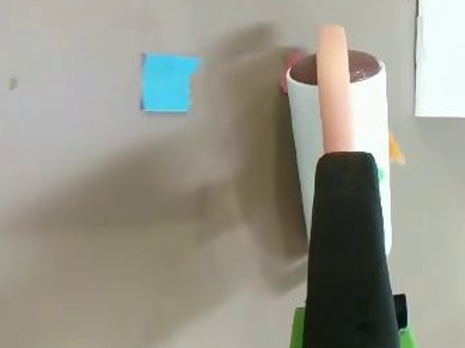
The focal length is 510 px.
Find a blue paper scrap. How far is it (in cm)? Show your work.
Location: (167, 83)
Edges: (167, 112), (171, 54)
Span in pixels = √((171 - 167)² + (112 - 54)²) = 58 px
Actual span ≈ 2.3 cm
Distance from the camera = focal length × actual span / span in pixels = 510 × 2.3 / 58 = 20.2 cm
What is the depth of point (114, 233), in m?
0.186
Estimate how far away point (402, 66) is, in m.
0.327
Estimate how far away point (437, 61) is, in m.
0.336
